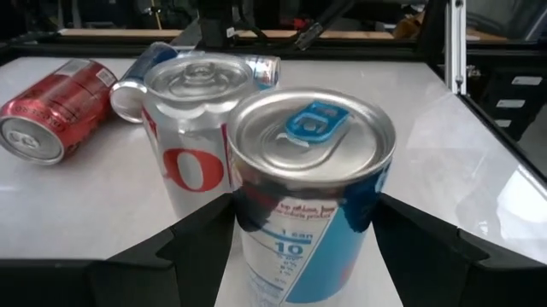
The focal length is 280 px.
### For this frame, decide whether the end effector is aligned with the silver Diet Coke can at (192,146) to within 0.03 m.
no

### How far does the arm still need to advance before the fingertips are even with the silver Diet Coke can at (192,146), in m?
The remaining forward travel before the fingers are even with the silver Diet Coke can at (192,146) is 0.031 m.

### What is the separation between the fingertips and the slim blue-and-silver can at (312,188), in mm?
Straight-line range from the fingertips to the slim blue-and-silver can at (312,188): 36 mm.

